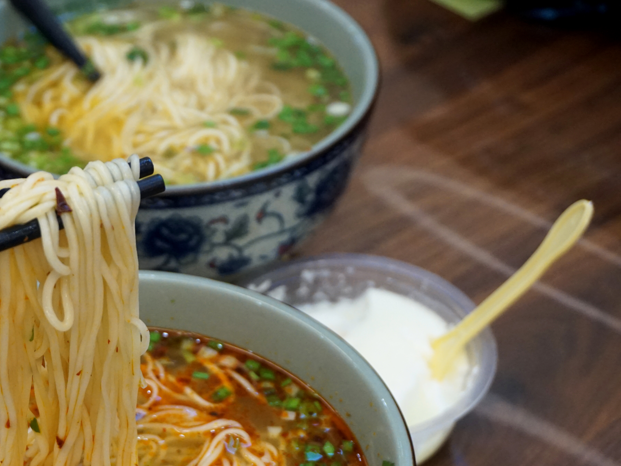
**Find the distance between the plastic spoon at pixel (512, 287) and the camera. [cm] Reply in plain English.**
Seen from the camera, the plastic spoon at pixel (512, 287) lies at a depth of 46.5 centimeters.

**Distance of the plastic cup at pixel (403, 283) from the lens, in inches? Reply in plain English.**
The plastic cup at pixel (403, 283) sits 19.8 inches from the camera.

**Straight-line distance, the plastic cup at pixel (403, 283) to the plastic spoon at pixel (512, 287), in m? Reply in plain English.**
Going straight from the plastic cup at pixel (403, 283) to the plastic spoon at pixel (512, 287) covers 0.051 meters.

